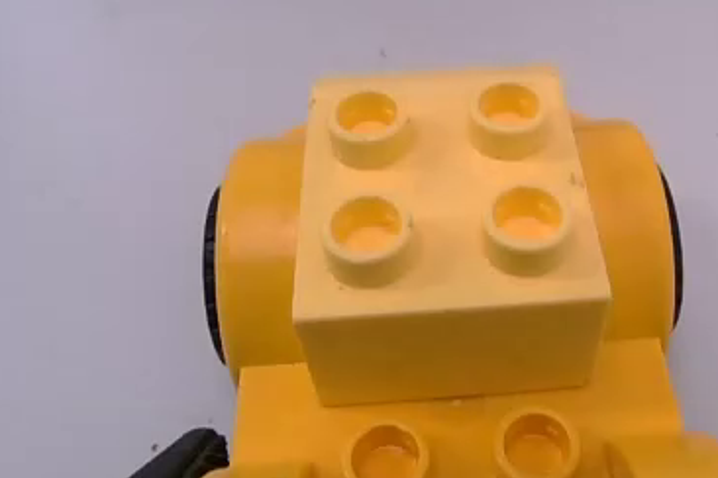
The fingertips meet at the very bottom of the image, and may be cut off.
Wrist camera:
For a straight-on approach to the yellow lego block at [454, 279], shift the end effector 0 cm left and 3 cm up.
